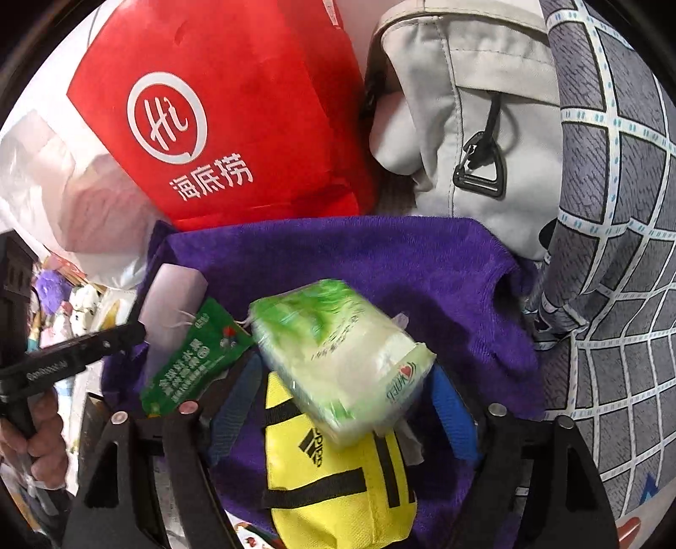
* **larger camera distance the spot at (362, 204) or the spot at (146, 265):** The spot at (146, 265).
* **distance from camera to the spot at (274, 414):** 127 mm.
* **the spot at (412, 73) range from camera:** 104 mm.
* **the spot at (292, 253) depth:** 208 mm.
